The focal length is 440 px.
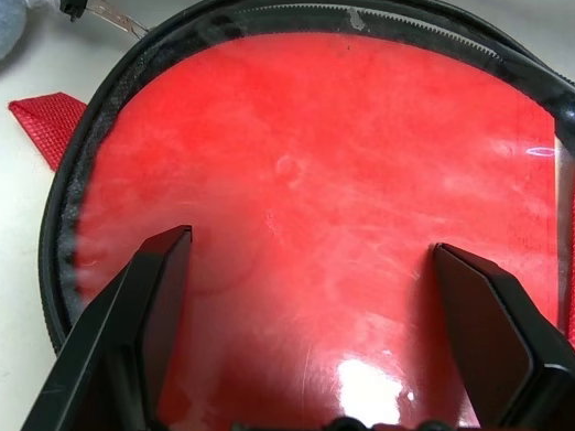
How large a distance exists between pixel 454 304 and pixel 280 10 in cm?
11.5

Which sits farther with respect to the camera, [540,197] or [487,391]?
[540,197]

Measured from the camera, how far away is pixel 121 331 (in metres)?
0.079

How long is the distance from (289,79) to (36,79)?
0.323 ft

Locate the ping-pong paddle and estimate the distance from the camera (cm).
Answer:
(333, 193), 13.3 cm

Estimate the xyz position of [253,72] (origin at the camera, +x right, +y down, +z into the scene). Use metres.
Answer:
(-0.011, -0.048, 0.147)

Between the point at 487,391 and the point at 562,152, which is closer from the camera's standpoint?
the point at 487,391

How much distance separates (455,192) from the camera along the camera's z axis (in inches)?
5.64

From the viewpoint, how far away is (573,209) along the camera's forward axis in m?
0.142

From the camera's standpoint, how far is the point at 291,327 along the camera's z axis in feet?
0.385

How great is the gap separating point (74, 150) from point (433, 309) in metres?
0.115

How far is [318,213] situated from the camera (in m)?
0.130

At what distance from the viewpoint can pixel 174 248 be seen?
0.106m

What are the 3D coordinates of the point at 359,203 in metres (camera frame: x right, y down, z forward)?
(0.022, -0.004, 0.133)

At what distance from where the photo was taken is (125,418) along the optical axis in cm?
8.2

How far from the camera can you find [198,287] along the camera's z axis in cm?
12.0

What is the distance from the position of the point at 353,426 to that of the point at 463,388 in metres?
0.067
